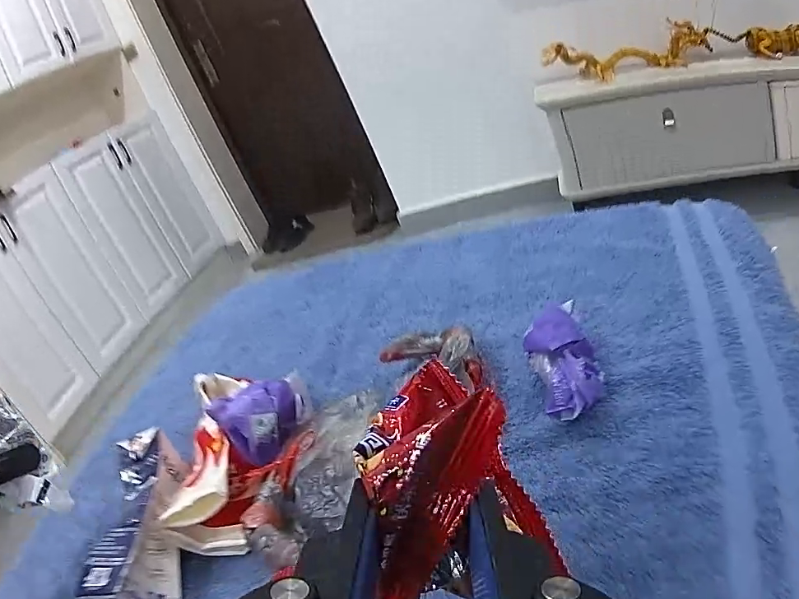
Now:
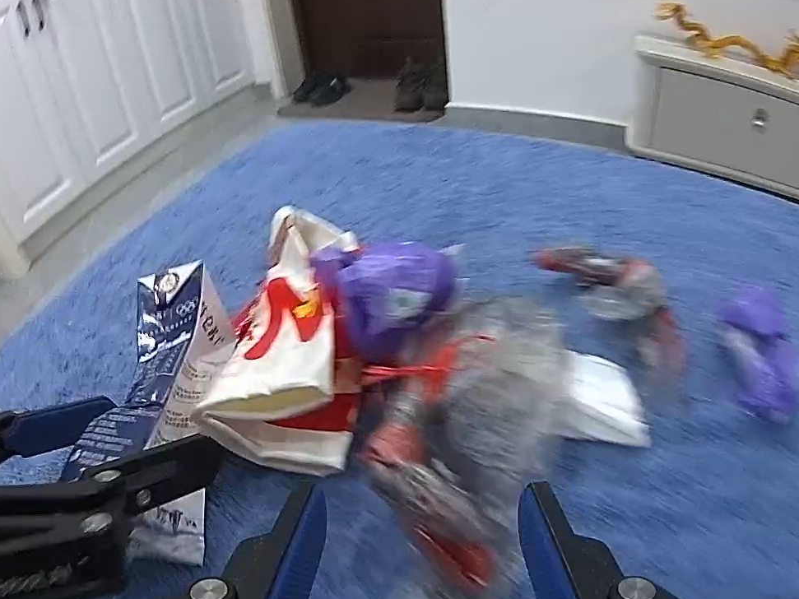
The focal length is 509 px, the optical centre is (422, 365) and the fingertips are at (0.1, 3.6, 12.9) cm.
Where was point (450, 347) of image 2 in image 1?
[296, 445]
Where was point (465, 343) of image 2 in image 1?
[303, 439]
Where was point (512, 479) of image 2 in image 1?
[342, 522]
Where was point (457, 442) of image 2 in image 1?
[303, 507]
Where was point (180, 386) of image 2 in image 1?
[154, 512]
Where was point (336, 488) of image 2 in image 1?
[255, 559]
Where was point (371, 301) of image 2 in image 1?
[242, 428]
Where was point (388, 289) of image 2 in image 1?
[249, 417]
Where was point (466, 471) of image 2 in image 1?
[312, 525]
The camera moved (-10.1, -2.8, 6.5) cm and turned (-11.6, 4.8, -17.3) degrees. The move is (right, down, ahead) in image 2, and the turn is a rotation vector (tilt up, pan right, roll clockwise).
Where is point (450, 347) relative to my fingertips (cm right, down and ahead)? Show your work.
Same point in image 1: (296, 445)
Lens distortion: small
Corrected for the turn = (296, 445) rotated by (11.6, -4.8, 17.3) degrees = (248, 295)
Parallax in x = 248 - 450 = -202 px
Pixels from centre = 248 - 422 = -174 px
Depth = (focal length × move right - pixels from centre × move ahead) / parallax = (509 × (-10.1) - (-174) × 6.5) / (-202) = (-5140.9 - (-1131)) / (-202) = -4009.9 / (-202) = 19.9 cm
Right of the camera = (x - centre x) × depth / focal length = (450 - 422) × 19.9 / 509 = 1.1 cm
Down from the camera = (y - centre y) × depth / focal length = (347 - 365) × 19.9 / 509 = -0.7 cm
From the fingertips = (right, down, depth) - fingertips = (1.1, -0.7, 19.9) - (0.1, 3.6, 12.9) = (1.0, -4.3, 7.0) cm
Is that point where the fingertips would close? no
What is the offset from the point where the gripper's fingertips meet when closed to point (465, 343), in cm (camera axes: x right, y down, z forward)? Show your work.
Same point in image 1: (303, 439)
Lens distortion: small
Corrected for the turn = (303, 439) rotated by (11.6, -4.8, 17.3) degrees = (256, 291)
Parallax in x = 256 - 465 = -209 px
Pixels from centre = 256 - 422 = -166 px
Depth = (focal length × move right - pixels from centre × move ahead) / parallax = (509 × (-10.1) - (-166) × 6.5) / (-209) = (-5140.9 - (-1079)) / (-209) = -4061.9 / (-209) = 19.4 cm
Right of the camera = (x - centre x) × depth / focal length = (465 - 422) × 19.4 / 509 = 1.6 cm
Down from the camera = (y - centre y) × depth / focal length = (343 - 365) × 19.4 / 509 = -0.8 cm
From the fingertips = (right, down, depth) - fingertips = (1.6, -0.8, 19.4) - (0.1, 3.6, 12.9) = (1.5, -4.4, 6.5) cm
Is that point where the fingertips would close? no
